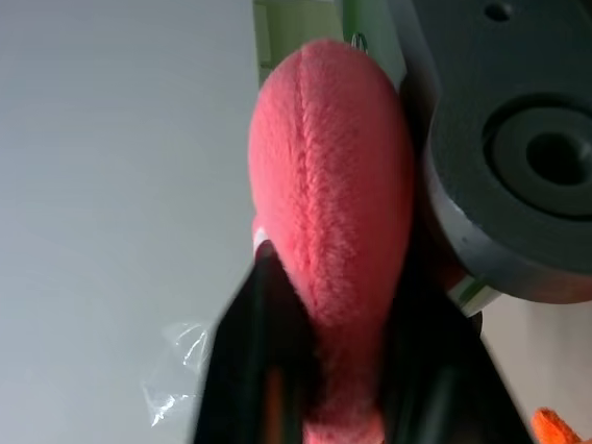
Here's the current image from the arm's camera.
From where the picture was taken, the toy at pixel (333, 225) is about 6 centimeters away.
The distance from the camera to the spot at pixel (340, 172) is 6 centimeters.
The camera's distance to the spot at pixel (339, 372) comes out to 7 centimeters.
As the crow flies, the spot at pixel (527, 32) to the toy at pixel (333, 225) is 5 centimeters.
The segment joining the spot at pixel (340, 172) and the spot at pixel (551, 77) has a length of 4 centimeters.
